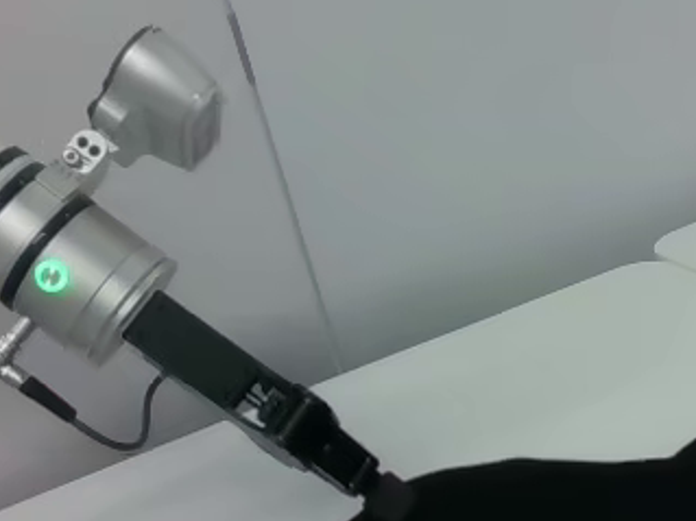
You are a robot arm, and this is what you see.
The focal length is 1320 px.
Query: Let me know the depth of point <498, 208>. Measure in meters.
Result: 0.903 m
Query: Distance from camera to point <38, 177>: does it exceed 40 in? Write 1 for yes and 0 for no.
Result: 0
